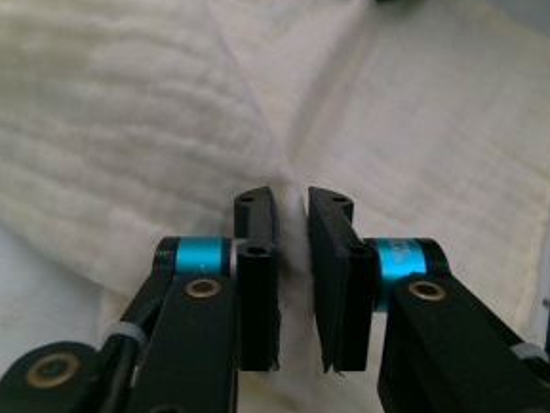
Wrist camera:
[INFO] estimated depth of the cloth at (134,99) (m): 0.099
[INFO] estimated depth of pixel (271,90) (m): 0.153
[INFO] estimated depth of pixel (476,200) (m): 0.150
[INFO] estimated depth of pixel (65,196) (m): 0.098
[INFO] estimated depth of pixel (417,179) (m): 0.150
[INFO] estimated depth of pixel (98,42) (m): 0.100
